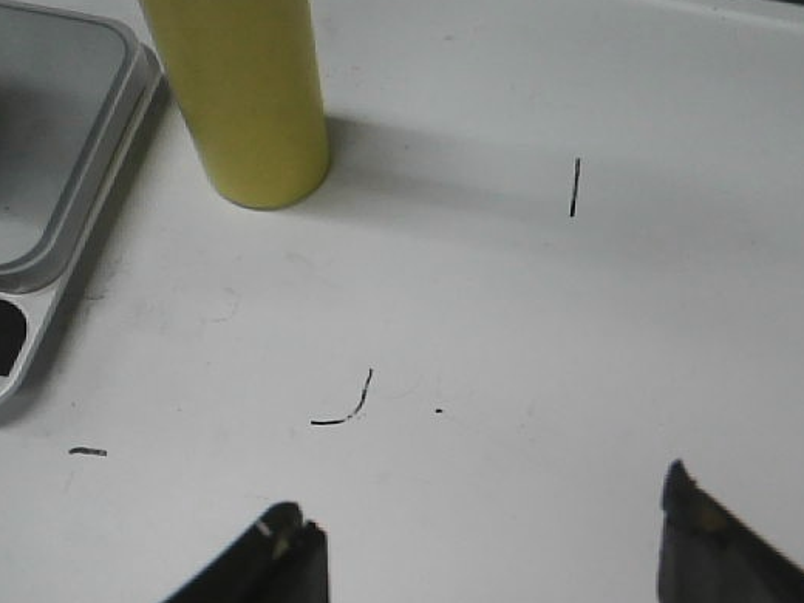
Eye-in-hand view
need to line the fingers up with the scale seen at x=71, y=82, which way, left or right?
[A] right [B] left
[B] left
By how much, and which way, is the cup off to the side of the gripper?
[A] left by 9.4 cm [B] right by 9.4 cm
[A] left by 9.4 cm
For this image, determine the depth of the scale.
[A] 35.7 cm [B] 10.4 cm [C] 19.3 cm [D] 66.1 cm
[A] 35.7 cm
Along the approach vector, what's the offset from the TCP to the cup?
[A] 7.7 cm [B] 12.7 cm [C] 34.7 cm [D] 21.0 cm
[D] 21.0 cm
